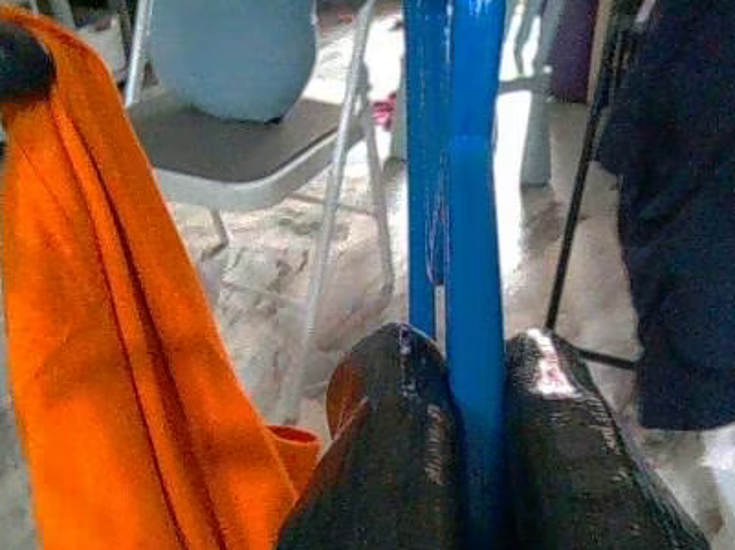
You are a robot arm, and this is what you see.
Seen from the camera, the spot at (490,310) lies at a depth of 77 millimetres.
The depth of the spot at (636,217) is 687 millimetres.
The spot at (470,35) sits 83 millimetres from the camera.
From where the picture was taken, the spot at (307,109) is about 1164 millimetres away.
